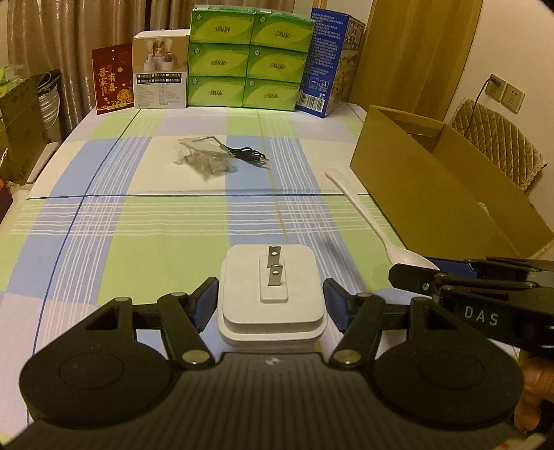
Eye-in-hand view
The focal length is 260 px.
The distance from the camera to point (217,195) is 14.0 inches.
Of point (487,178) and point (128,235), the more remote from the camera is point (487,178).
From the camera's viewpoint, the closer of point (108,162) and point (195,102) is point (108,162).
